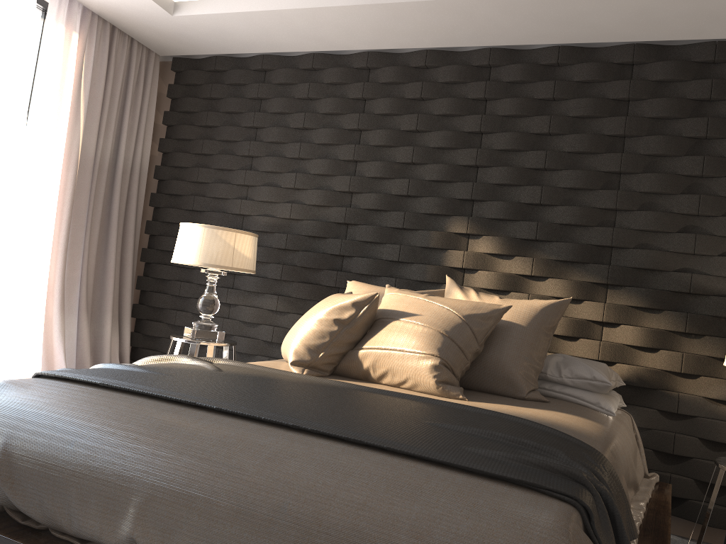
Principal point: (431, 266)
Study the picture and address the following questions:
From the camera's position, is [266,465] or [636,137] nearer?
[266,465]

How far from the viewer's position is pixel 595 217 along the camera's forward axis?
131 inches

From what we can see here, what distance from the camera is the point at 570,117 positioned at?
3426mm

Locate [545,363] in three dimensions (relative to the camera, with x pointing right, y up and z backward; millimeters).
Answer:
(530, -456, -2903)

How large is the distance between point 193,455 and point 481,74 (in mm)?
2812

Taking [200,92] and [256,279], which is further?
[200,92]

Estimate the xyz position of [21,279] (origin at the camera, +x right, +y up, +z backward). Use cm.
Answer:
(-239, -8, -363)

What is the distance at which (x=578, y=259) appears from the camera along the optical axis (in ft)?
10.9

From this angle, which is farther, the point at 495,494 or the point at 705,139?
the point at 705,139

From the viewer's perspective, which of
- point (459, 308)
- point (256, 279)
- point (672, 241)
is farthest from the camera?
point (256, 279)

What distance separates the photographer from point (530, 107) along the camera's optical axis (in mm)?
3504

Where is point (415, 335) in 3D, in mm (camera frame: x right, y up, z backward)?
(-64, -280, -2507)

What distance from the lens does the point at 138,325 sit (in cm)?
440

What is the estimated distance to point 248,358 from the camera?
4.04 metres

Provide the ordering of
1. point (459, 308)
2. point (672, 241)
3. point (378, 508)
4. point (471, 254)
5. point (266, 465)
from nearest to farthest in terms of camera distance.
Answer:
point (378, 508)
point (266, 465)
point (459, 308)
point (672, 241)
point (471, 254)

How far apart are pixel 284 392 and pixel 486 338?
38.5 inches

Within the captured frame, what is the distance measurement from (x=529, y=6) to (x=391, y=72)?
41.1 inches

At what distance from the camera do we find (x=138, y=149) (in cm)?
440

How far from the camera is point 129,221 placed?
4358mm

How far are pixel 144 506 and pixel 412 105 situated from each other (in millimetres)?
2861

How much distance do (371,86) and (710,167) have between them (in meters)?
2.02

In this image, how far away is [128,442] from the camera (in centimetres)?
158

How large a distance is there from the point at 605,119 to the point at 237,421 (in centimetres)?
253
